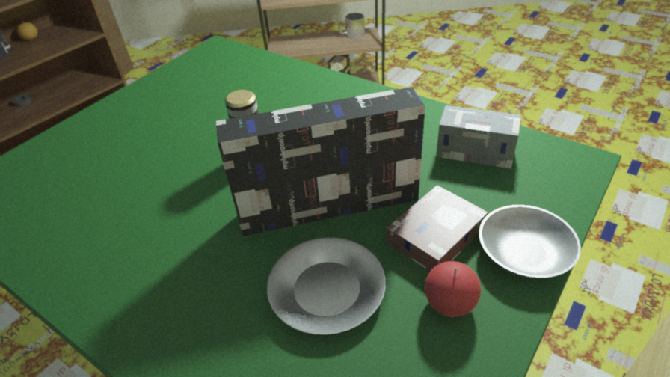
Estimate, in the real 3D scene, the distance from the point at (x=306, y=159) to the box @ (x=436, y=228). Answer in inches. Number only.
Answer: 8.6
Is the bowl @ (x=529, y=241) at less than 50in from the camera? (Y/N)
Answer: Y
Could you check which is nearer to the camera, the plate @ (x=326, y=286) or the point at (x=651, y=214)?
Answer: plate @ (x=326, y=286)
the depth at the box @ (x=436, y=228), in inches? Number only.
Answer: 29.1
